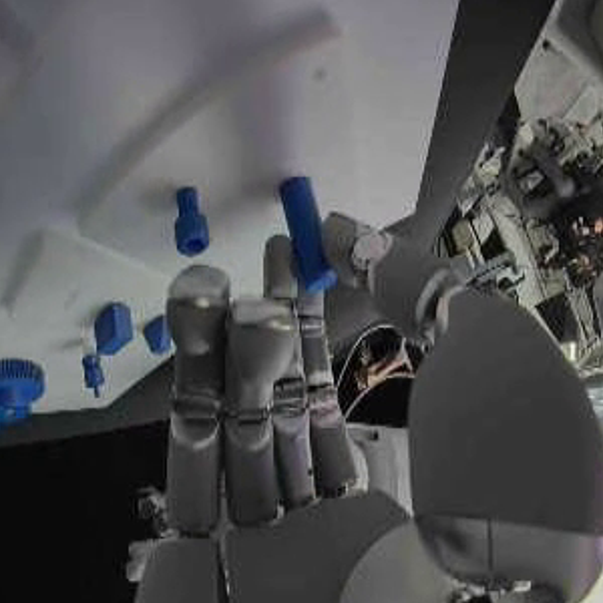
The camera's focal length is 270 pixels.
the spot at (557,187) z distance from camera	130.9 cm
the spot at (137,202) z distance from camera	9.7 cm
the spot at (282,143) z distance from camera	10.6 cm
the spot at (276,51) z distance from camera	7.3 cm
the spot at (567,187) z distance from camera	125.8 cm
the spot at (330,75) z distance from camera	8.7 cm
